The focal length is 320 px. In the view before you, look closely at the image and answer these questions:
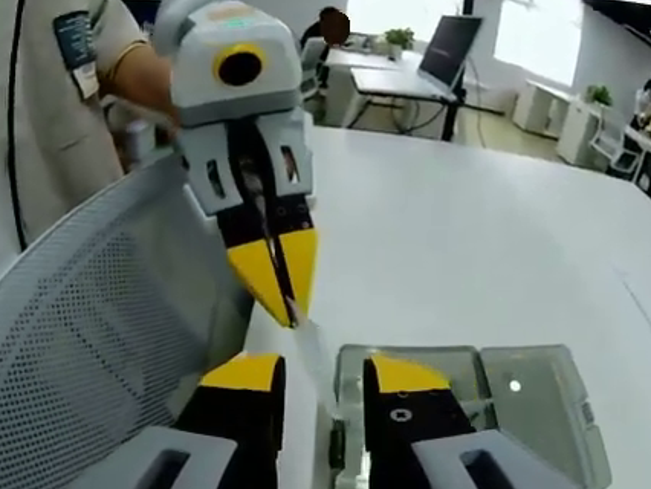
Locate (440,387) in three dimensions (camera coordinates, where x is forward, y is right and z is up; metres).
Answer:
(0.084, 0.033, -0.043)

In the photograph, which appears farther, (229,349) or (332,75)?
(332,75)

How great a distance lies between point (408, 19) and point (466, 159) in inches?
163.98

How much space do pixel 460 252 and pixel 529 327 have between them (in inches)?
5.53

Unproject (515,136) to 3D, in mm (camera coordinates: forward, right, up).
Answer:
(3402, 2415, 1303)

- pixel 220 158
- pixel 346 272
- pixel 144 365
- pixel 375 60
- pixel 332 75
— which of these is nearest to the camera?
pixel 220 158

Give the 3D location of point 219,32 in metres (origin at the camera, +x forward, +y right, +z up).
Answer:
(0.124, -0.051, 0.100)

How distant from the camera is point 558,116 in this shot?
3306 millimetres

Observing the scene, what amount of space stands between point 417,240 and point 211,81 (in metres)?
0.34

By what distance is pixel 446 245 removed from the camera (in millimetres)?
414

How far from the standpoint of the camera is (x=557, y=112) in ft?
10.83

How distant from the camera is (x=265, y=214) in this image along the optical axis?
18.0cm

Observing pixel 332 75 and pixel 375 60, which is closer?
pixel 375 60

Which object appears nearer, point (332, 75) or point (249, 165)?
point (249, 165)

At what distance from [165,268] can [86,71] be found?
188 mm

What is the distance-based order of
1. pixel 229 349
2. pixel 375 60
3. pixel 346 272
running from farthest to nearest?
1. pixel 375 60
2. pixel 346 272
3. pixel 229 349

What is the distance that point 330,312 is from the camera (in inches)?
12.48

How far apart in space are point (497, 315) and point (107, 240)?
37.8 centimetres

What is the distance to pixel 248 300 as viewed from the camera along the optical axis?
337 millimetres

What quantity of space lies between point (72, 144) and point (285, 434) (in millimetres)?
279

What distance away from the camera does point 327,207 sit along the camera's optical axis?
1.531 feet

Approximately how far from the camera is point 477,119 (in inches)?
145.24

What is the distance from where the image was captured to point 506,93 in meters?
3.92
